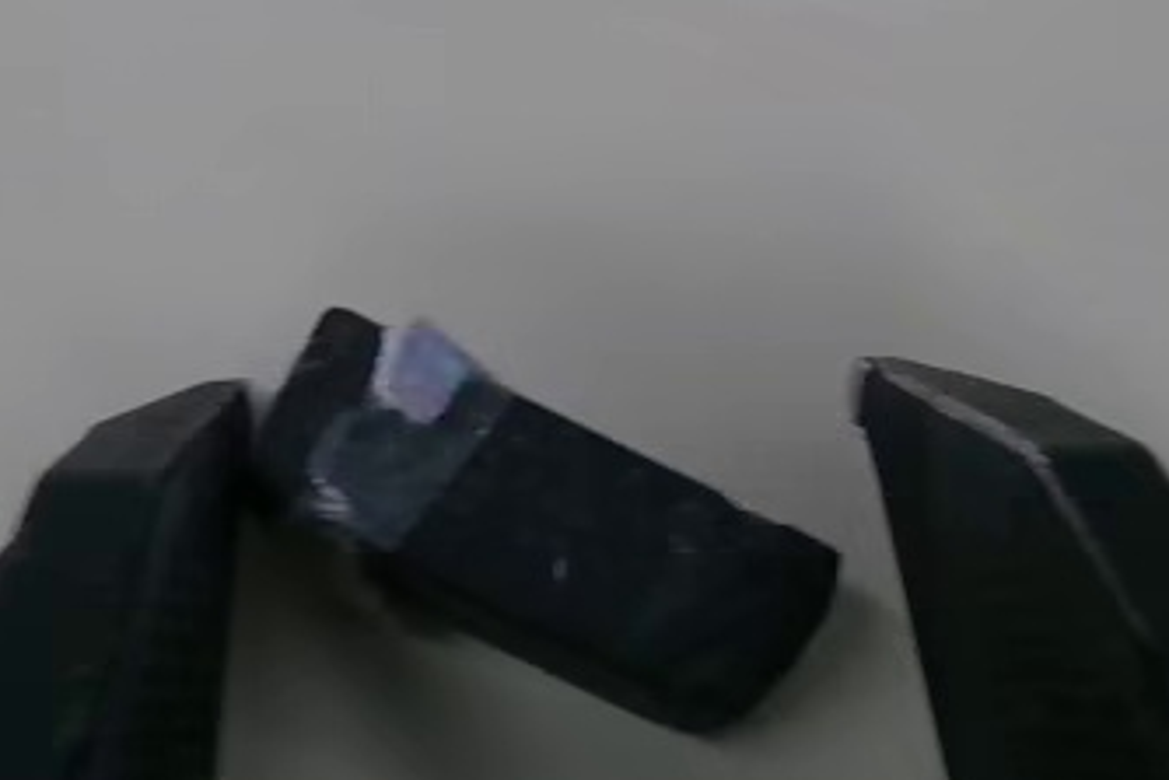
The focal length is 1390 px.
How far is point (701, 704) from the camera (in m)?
0.09
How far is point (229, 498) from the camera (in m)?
0.09
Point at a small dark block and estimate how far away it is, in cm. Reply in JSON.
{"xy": [554, 522], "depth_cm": 9.0}
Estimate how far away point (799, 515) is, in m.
0.10
